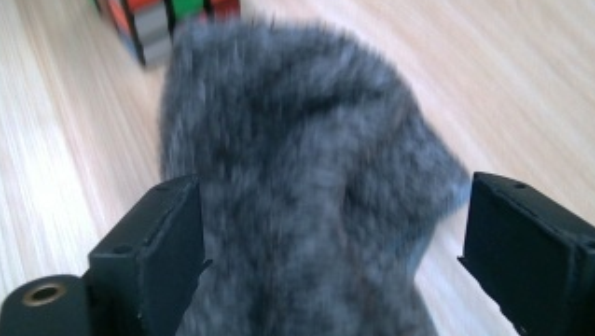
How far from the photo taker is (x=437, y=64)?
0.223m

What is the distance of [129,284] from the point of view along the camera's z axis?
6.3 cm

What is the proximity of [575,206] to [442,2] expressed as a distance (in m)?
0.138

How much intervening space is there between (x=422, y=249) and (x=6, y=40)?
0.713 feet

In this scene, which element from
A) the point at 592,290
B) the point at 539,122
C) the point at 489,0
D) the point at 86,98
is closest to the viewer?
the point at 592,290

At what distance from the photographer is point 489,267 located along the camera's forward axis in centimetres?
8.5

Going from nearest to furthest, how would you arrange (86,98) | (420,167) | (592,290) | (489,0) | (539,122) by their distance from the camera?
(592,290) < (420,167) < (86,98) < (539,122) < (489,0)

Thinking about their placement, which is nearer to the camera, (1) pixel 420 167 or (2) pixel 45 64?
(1) pixel 420 167

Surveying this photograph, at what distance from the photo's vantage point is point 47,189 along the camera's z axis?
16.6 centimetres

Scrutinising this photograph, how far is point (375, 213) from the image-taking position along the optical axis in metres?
0.154

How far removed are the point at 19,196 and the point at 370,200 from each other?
0.459ft

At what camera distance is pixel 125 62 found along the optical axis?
0.652 feet

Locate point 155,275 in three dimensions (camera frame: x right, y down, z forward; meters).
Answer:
(-0.024, 0.018, 0.069)

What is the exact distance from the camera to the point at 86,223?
162 millimetres

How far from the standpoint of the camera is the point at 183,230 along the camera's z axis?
8.3cm

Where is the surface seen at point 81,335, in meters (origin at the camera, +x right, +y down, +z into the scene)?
(-0.028, 0.022, 0.052)

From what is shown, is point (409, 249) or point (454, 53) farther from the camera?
point (454, 53)

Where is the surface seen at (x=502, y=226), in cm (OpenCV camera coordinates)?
(4.1, 1.2, 8.1)

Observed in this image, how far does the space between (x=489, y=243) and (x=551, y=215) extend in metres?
0.015

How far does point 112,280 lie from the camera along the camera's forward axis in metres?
0.063

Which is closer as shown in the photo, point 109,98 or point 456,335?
point 456,335

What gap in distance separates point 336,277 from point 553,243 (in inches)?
2.04

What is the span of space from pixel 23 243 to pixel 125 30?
0.099 meters
